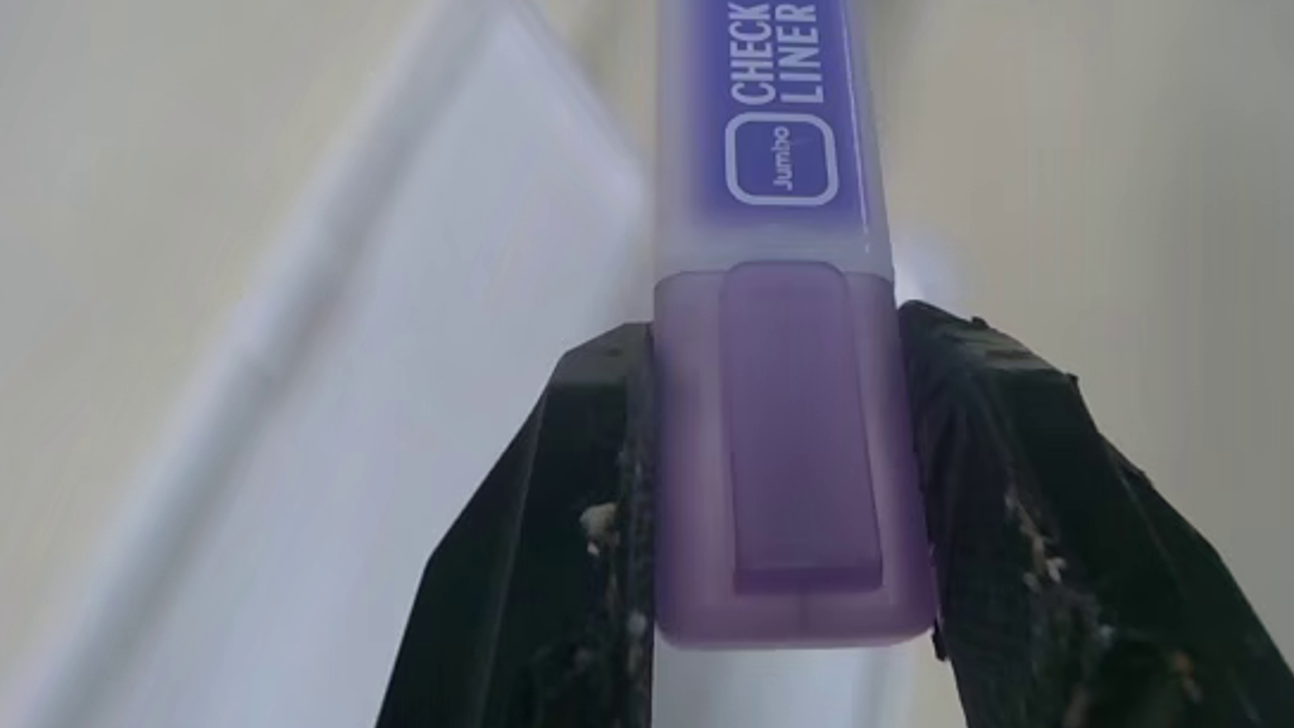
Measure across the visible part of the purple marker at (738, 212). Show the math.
Actual span ≈ 2.5 cm
Opposite edges: (659, 213), (882, 211)
Span in pixels = √((882 - 659)² + (213 - 211)²) = 223 px
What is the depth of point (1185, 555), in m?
0.063
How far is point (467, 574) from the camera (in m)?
0.065
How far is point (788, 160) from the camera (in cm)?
10.8
